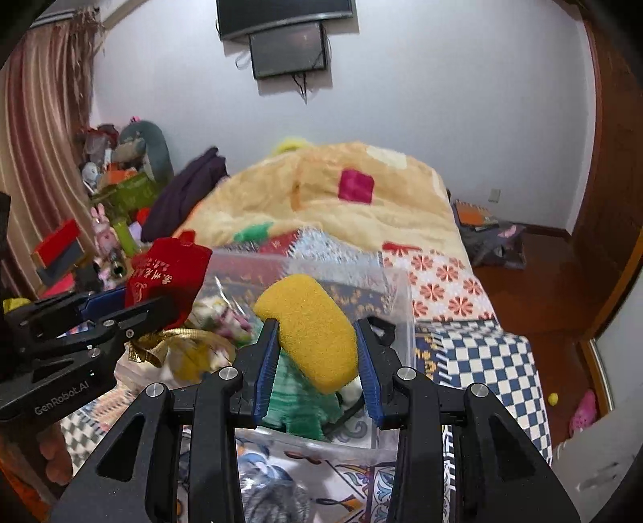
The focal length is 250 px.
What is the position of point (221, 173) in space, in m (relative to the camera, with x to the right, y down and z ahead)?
(-0.342, -0.347, 0.831)

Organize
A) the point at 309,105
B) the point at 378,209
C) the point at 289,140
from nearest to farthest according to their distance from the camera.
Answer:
the point at 378,209
the point at 309,105
the point at 289,140

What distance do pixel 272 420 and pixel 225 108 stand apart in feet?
5.146

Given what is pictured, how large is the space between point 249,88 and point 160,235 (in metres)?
1.006

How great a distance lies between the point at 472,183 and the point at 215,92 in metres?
1.650

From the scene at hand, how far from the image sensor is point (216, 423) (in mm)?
52

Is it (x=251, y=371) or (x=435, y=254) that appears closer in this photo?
(x=251, y=371)

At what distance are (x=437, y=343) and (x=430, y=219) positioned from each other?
1.280 feet

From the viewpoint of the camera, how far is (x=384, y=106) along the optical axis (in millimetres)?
1082

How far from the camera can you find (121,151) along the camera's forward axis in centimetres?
120.7

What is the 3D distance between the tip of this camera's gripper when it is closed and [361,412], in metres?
0.103

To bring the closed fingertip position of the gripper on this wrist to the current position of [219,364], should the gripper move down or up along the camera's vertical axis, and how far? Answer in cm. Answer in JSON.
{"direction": "down", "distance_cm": 3.4}

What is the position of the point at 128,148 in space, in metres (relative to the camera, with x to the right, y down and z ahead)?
(-1.266, -0.809, 1.196)

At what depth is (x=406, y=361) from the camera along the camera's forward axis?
14.3 cm

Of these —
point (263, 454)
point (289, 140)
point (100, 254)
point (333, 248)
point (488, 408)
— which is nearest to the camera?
point (488, 408)

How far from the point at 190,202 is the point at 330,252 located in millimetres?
538

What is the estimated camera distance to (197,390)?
6.6cm

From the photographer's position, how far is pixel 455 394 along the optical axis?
0.066m

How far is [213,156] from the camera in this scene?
858mm

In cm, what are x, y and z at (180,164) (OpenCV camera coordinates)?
(-93.5, -71.8, 145.5)

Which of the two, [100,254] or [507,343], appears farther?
[100,254]

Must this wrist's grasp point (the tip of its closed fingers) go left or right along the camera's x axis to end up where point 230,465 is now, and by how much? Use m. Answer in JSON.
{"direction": "left", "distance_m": 0.021}

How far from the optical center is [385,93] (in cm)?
103.1

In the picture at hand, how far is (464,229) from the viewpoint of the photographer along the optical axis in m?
1.077

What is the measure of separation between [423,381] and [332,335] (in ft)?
0.177

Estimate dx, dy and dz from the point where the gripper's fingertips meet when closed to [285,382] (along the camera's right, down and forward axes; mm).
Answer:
(-19, 38, 19)

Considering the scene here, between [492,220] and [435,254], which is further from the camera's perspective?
[492,220]
